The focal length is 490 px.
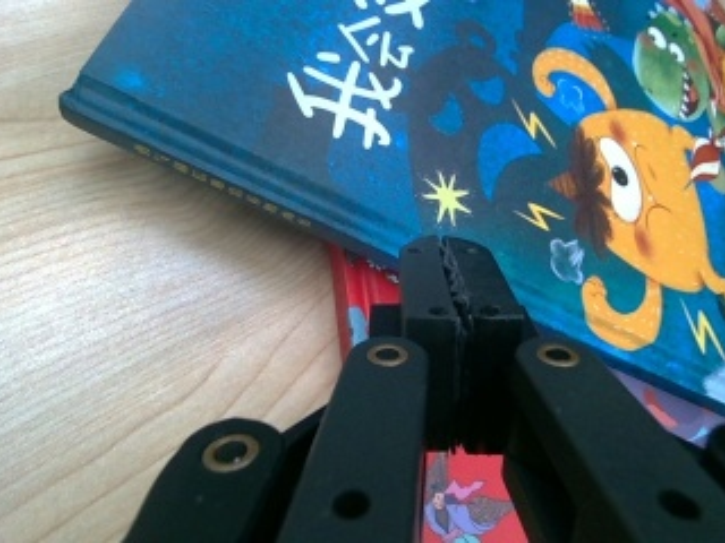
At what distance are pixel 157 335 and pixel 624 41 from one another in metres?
0.224

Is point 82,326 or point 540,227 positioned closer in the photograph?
point 82,326

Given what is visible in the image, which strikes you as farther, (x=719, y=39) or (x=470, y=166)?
(x=719, y=39)

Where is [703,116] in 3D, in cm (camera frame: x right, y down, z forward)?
(16.0, -7.3, 22.0)

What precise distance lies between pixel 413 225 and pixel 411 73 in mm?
56

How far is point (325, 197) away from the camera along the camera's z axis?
0.445 feet

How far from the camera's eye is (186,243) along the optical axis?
14.7 cm

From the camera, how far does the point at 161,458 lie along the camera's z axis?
128mm

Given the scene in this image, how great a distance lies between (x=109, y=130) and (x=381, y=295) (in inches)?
3.34

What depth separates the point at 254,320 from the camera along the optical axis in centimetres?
14.7

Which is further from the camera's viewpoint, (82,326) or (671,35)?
(671,35)

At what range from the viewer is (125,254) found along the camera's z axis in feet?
0.461

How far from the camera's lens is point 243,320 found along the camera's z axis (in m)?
0.146

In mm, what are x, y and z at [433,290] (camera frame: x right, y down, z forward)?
(13, 3, 87)

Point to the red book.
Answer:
[359,297]

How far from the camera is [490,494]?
145 millimetres

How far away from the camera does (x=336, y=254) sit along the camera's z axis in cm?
15.8

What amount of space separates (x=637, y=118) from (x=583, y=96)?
30mm
